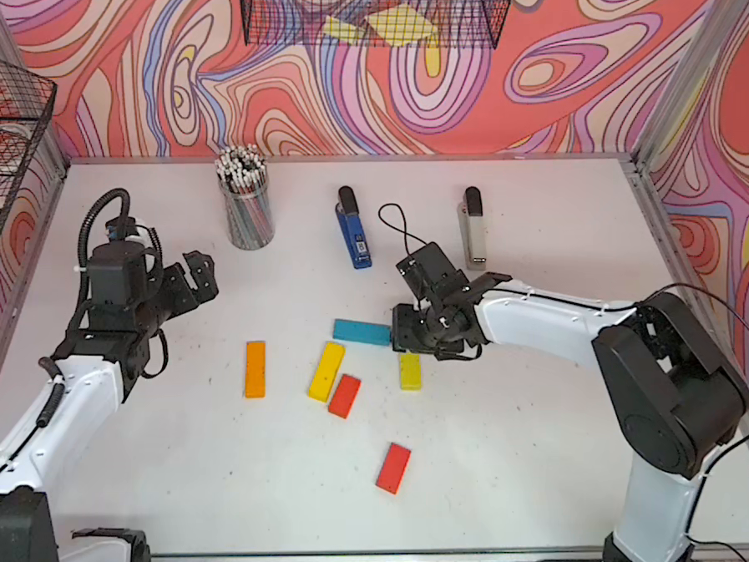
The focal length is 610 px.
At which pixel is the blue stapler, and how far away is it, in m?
(348, 208), 1.091 m
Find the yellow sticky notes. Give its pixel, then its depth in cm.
(403, 26), 92.9 cm
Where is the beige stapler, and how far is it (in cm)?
(473, 226), 107.8 cm
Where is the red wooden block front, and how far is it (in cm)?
(389, 478), 83.8 cm
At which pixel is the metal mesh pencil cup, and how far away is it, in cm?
(243, 171), 95.6 cm
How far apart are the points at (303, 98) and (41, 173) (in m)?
0.543
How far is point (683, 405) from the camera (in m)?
0.504
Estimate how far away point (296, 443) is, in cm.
88.1
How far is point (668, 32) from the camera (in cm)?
106.5
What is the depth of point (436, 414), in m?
0.902
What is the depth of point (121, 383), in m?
0.607
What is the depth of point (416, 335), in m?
0.859
